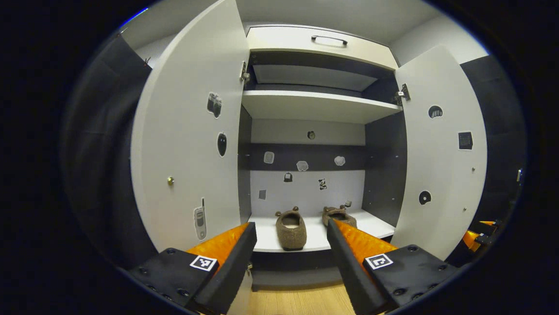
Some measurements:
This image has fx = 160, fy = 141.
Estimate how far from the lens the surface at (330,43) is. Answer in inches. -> ~13.1 inches.
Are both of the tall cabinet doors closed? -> No, both tall doors are open.
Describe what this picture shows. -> A gripper with orange and black fingers faces an open white cabinet with two brown woven-looking objects on a lower shelf and small stickers on its doors and back.
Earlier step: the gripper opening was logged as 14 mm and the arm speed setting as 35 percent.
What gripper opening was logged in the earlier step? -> 14 mm
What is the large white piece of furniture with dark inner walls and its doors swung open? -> It is a cabinet.
